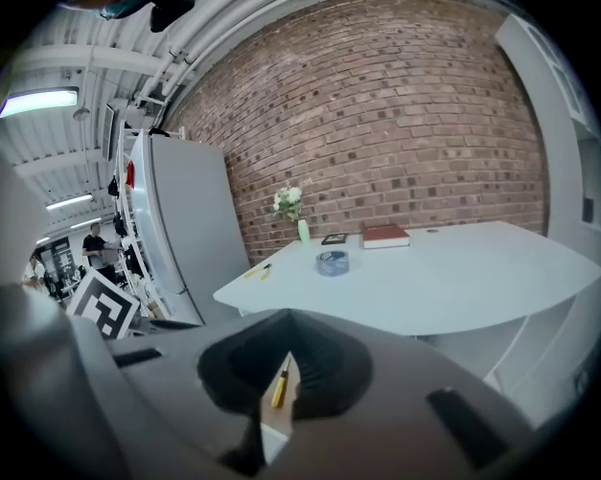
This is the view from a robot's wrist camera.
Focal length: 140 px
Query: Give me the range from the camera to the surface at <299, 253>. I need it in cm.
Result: 62.4 centimeters
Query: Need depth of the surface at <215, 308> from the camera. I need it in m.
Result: 0.690 meters
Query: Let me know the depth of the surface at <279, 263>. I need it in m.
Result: 0.546 meters
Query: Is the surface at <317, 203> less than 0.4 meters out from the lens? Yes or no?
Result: no
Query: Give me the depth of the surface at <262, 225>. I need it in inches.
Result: 36.8 inches
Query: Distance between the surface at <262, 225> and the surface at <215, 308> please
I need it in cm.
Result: 58.4 centimeters
